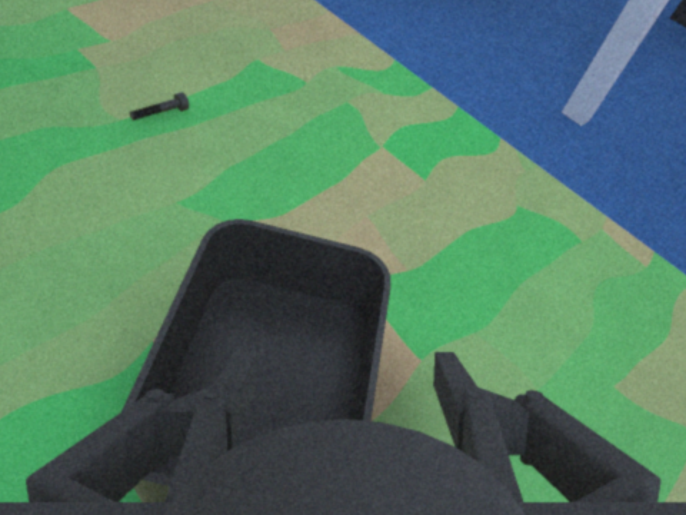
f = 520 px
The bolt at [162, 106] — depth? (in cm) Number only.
33.0
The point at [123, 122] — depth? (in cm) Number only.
32.7
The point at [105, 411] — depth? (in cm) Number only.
22.0
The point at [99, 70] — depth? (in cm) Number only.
35.3
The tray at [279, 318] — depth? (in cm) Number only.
25.7
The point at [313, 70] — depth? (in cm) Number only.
39.5
